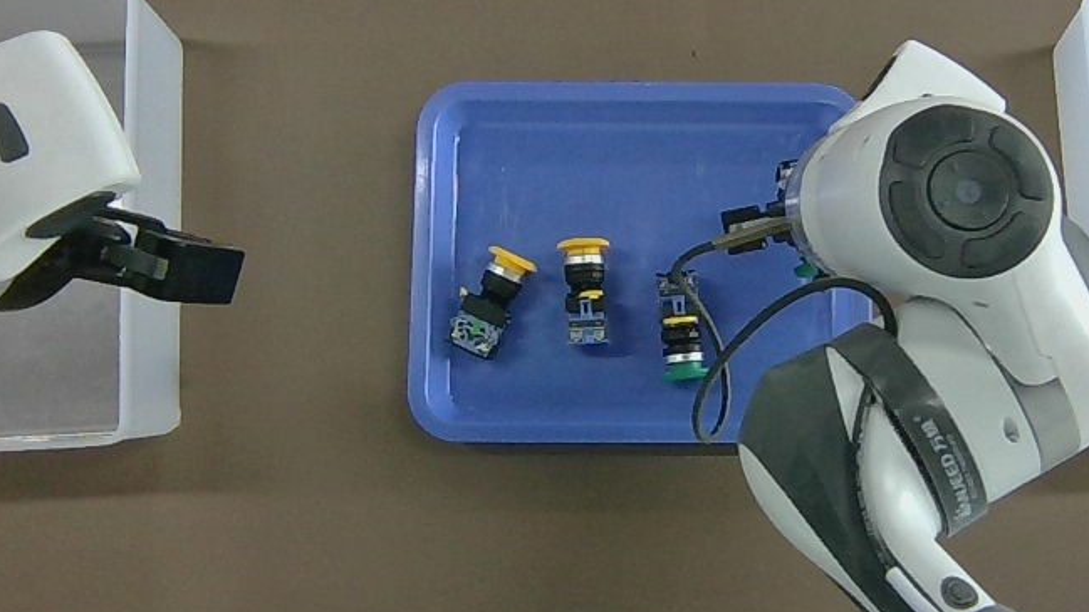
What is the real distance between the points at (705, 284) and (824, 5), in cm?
24.4
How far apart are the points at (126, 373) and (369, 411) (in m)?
0.170
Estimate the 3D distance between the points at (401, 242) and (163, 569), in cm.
29.3
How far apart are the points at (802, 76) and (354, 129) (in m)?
0.351
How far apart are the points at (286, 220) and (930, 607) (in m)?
0.622
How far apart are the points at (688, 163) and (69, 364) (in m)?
0.487
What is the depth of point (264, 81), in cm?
89.4
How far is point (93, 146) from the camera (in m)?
0.422
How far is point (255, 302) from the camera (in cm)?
87.2
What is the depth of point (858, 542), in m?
0.467
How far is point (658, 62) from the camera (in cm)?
90.0
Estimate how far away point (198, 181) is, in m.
0.879
